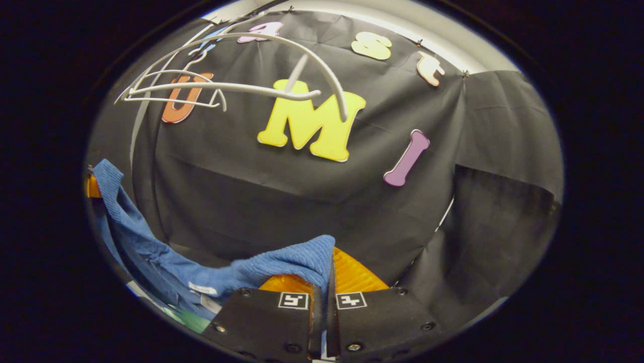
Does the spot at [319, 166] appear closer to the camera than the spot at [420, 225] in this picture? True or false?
True.
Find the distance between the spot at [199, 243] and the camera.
609 mm.
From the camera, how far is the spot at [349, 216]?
665 mm.
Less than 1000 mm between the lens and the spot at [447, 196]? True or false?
True.
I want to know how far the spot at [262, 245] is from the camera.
670 mm.
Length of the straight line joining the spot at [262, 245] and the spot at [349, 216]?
431 mm.
